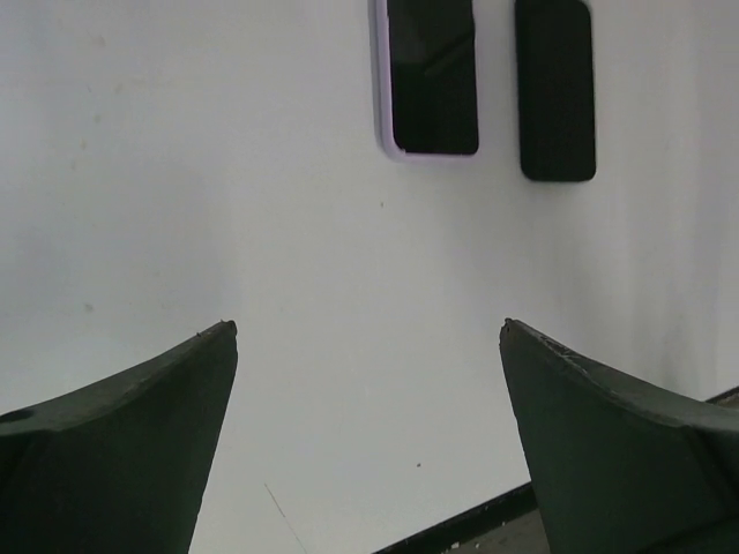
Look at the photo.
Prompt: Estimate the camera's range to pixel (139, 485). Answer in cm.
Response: 8.7 cm

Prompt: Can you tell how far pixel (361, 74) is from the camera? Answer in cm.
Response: 29.1 cm

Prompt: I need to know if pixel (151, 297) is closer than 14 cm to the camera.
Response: no

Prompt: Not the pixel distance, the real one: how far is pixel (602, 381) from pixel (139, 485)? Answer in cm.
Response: 9.6 cm

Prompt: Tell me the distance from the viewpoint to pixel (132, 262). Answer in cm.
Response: 23.6 cm

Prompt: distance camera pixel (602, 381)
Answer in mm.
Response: 93 mm

